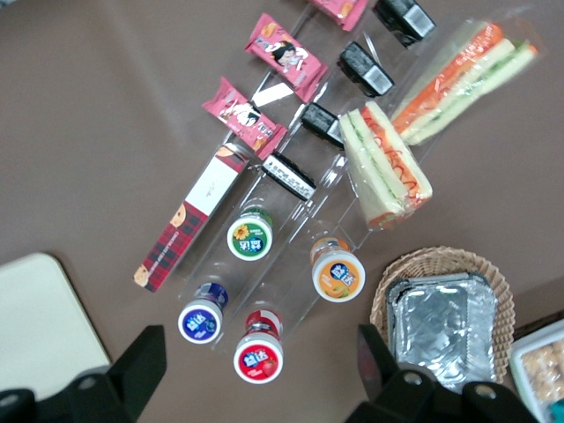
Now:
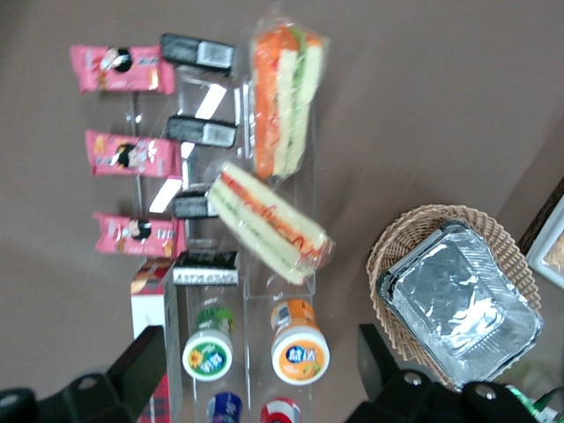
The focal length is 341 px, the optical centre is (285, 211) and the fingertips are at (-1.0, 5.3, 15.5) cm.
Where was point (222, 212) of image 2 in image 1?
[348, 134]
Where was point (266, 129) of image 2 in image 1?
[432, 94]
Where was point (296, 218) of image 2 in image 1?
[416, 168]
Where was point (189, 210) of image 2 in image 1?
[316, 119]
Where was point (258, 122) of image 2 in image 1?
[432, 84]
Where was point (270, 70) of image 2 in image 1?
[480, 49]
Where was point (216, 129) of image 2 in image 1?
[380, 74]
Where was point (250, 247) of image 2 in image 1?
[364, 168]
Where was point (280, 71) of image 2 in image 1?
[489, 54]
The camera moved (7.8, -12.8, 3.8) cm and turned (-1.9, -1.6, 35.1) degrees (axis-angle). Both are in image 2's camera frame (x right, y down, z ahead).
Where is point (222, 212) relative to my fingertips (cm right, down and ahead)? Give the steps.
Same point in image 1: (348, 134)
Lens distortion: small
Without the rotation = (348, 134) rotated by (1.9, 1.6, -35.1) degrees = (298, 97)
Shift in y = 97 − 212 = -115 px
Pixels from centre = 97 − 211 = -114 px
Depth = (focal length × move down − pixels from centre × move ahead) / shift = (341 × (-12.8) − (-114) × 3.8) / (-115) = (-4364.8 − (-433.2)) / (-115) = -3931.6 / (-115) = 34.2 cm
Right of the camera = (x − centre x) × depth / focal length = (222 − 285) × 34.2 / 341 = -6.3 cm
Down from the camera = (y − centre y) × depth / focal length = (212 − 211) × 34.2 / 341 = 0.1 cm
From the fingertips = (right, down, depth) − fingertips = (-6.3, 0.1, 34.2) − (-1.0, 5.3, 15.5) = (-5.3, -5.2, 18.7) cm
Is that point where the fingertips would close? no
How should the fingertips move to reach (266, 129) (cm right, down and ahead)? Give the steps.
Same point in image 1: (432, 94)
Lens distortion: small
Without the rotation = (432, 94) rotated by (1.9, 1.6, -35.1) degrees = (345, 13)
Shift in y = 13 − 129 = -116 px
Pixels from centre = 13 − 211 = -198 px
Depth = (focal length × move down − pixels from centre × move ahead) / shift = (341 × (-12.8) − (-198) × 3.8) / (-116) = (-4364.8 − (-752.4)) / (-116) = -3612.4 / (-116) = 31.1 cm
Right of the camera = (x − centre x) × depth / focal length = (266 − 285) × 31.1 / 341 = -1.7 cm
Down from the camera = (y − centre y) × depth / focal length = (129 − 211) × 31.1 / 341 = -7.5 cm
From the fingertips = (right, down, depth) − fingertips = (-1.7, -7.5, 31.1) − (-1.0, 5.3, 15.5) = (-0.7, -12.8, 15.6) cm
Is that point where the fingertips would close? no
